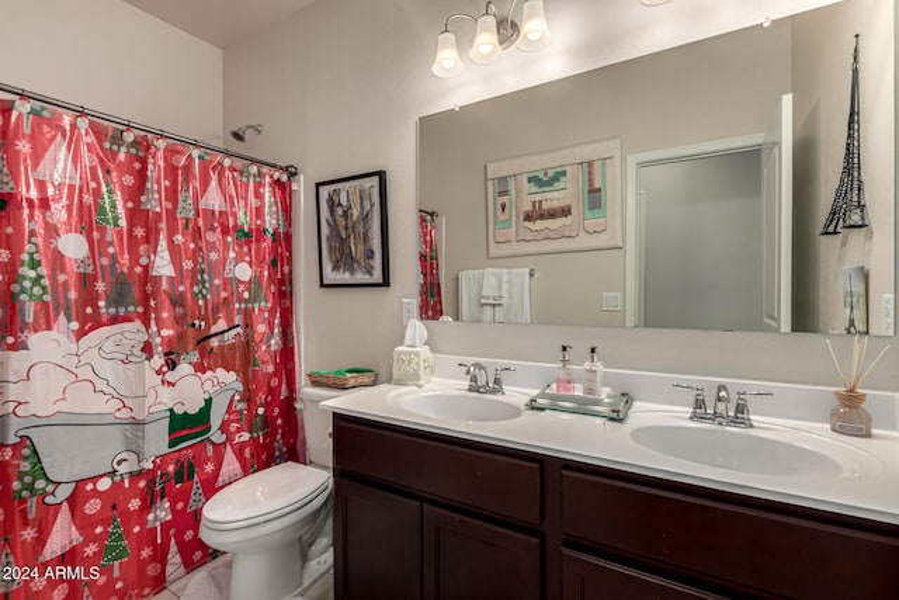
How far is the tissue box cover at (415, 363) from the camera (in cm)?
170.9
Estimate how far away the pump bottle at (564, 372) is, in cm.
140.6
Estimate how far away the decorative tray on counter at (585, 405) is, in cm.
131.6
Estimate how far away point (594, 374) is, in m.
1.329
